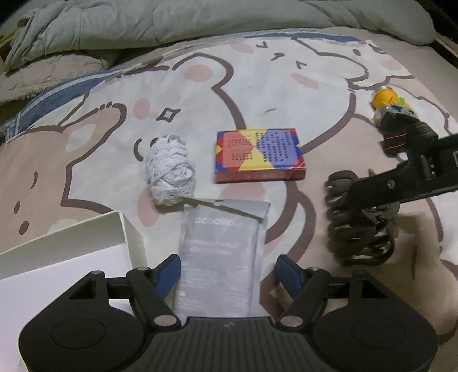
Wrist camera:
<question>If the photo were flipped vertically, which side would the white box near (57, 267) be on, left or right? Return JSON.</question>
<answer>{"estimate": "left"}</answer>
<question>Suppose the image is a map with north at the bottom. Is the white yarn ball north of the grey toilet seat cushion packet near (223, 234)? Return JSON.</question>
<answer>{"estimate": "no"}</answer>
